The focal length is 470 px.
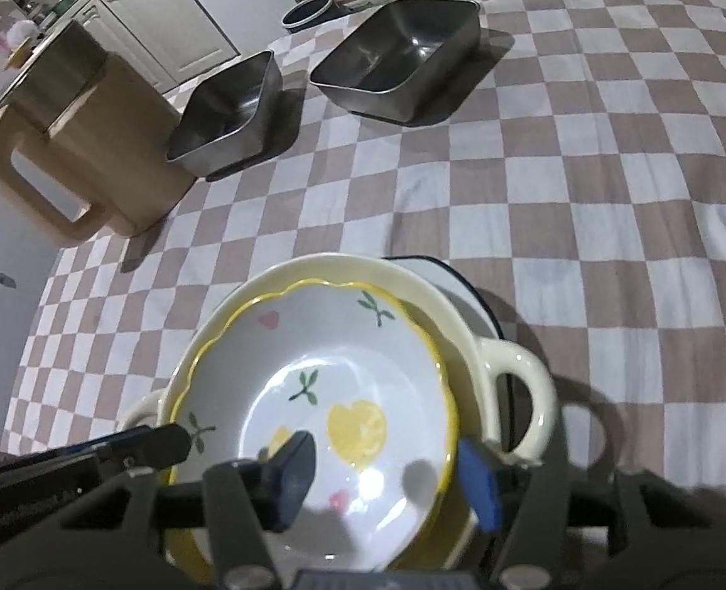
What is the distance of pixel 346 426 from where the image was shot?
0.667 feet

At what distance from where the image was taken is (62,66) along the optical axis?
321mm

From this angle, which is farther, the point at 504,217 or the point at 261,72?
the point at 261,72

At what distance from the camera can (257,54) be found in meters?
0.441

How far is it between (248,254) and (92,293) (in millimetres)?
221

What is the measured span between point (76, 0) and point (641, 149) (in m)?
3.204

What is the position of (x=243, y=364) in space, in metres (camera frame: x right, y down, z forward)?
(-0.061, 0.034, 0.231)

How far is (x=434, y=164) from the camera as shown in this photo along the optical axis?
1.032 ft

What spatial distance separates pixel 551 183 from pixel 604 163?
3.9 centimetres

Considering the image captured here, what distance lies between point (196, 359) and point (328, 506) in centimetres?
9.8

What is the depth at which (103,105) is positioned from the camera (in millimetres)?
356

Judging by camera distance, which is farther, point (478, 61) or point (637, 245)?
point (478, 61)

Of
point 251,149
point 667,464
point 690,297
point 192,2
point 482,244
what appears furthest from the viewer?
point 192,2

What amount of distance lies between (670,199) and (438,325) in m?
0.172

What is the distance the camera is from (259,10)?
193.8 centimetres

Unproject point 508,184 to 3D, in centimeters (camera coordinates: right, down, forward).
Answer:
(9.1, -7.1, 28.0)

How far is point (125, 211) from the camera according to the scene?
42.1 centimetres

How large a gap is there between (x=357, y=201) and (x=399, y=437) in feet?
0.624

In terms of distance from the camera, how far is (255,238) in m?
0.358

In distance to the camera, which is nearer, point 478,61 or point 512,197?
point 512,197

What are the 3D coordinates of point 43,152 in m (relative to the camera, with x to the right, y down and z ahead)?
(-0.288, -0.135, 0.337)

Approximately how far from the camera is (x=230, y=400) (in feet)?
0.750

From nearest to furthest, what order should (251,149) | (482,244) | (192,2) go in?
(482,244), (251,149), (192,2)
